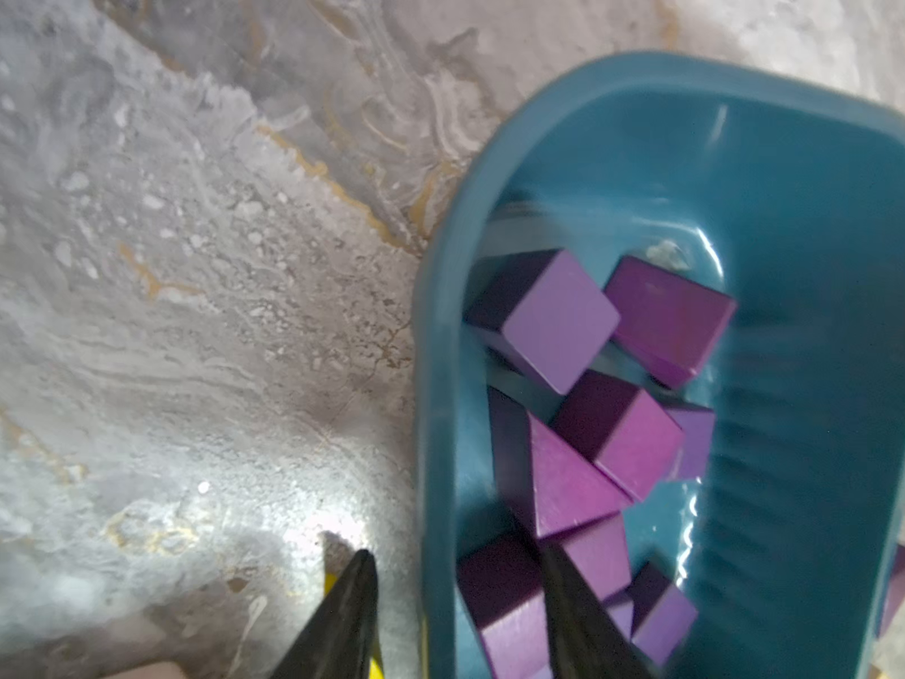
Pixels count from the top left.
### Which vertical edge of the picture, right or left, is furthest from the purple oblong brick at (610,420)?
left

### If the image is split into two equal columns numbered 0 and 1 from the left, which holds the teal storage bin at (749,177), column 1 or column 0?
column 1

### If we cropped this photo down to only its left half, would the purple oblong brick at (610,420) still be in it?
no

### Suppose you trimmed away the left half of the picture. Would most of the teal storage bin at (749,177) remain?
yes

